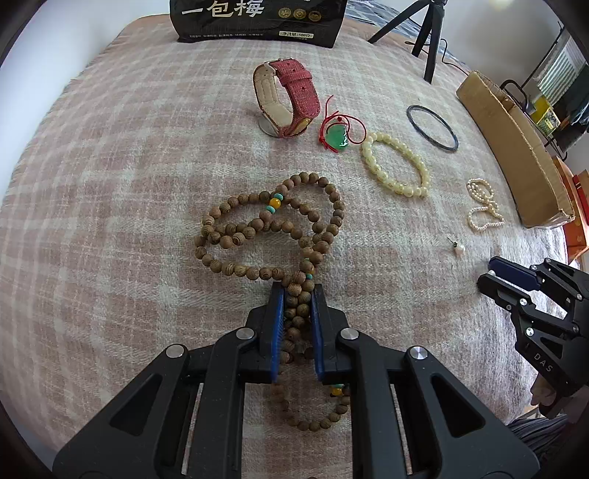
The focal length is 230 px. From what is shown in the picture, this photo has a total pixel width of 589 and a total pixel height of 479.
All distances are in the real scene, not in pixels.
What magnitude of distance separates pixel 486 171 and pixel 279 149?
9.51 inches

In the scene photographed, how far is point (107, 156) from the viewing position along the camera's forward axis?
127mm

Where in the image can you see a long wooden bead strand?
[265, 228]

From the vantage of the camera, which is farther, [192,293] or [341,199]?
[341,199]

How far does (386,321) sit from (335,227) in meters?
0.06

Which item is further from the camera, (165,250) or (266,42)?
(266,42)

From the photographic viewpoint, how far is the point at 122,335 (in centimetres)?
9.2

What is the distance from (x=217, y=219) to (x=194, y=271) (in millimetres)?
32

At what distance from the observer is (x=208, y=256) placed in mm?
115

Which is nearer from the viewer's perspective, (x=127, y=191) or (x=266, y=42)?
(x=127, y=191)

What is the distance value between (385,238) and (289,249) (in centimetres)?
6.2

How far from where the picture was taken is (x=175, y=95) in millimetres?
158

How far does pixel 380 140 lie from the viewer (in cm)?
16.9

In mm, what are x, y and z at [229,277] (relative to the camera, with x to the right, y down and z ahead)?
(-35, 24, 116)

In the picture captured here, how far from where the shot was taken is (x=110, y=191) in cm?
11.9

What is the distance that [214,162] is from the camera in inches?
5.43

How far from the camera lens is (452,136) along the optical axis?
201 millimetres

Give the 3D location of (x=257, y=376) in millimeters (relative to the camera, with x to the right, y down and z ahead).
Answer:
(-12, 46, 61)
